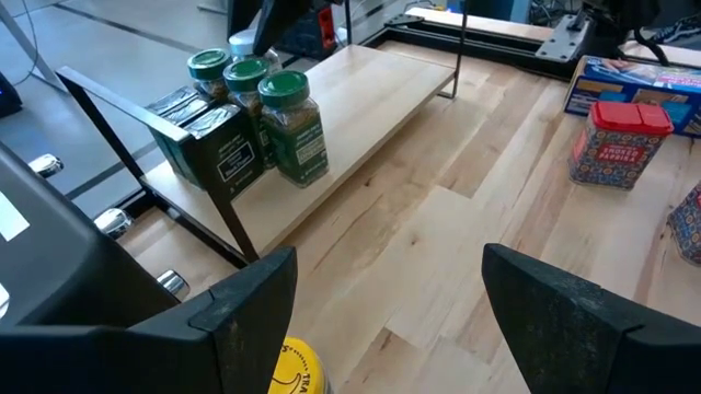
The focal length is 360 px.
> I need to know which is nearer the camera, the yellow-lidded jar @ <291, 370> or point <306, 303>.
yellow-lidded jar @ <291, 370>
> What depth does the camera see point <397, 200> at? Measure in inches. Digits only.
16.3
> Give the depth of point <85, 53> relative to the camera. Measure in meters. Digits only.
2.954
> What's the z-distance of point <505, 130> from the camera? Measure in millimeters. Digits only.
487
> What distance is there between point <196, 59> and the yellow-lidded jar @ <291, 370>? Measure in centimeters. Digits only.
31.7
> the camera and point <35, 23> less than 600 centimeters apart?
yes
